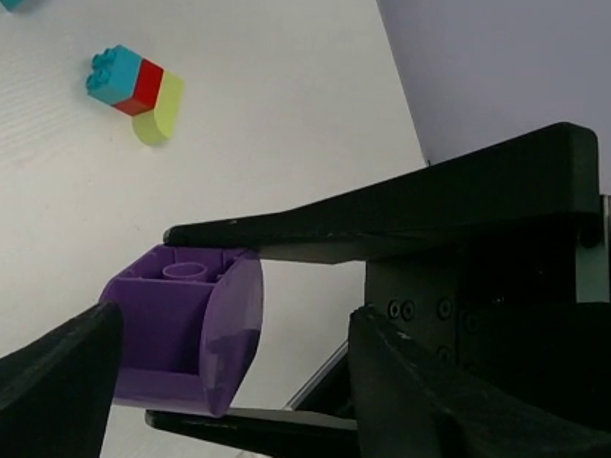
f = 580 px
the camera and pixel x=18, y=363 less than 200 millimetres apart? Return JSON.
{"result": true}

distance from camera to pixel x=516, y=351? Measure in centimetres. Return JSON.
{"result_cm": 15.6}

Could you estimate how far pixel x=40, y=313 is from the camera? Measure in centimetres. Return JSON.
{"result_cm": 36.6}

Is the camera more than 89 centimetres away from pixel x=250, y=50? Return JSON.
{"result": false}

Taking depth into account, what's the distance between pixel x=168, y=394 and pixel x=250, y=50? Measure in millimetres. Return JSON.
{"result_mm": 427}

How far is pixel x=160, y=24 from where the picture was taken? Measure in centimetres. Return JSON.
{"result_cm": 44.7}

